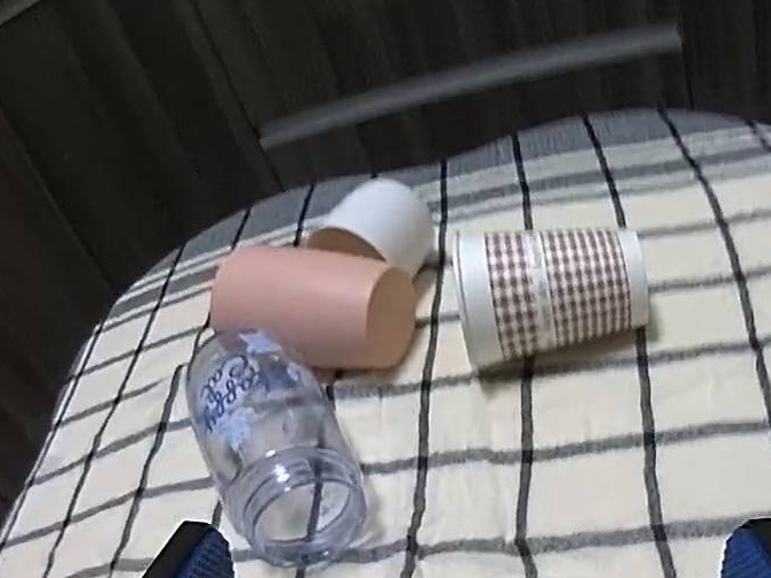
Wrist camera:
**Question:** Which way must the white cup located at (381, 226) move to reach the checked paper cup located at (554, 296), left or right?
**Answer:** right

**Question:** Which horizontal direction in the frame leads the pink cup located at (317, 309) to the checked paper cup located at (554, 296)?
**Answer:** right

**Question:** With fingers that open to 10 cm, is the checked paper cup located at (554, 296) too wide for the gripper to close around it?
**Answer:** no

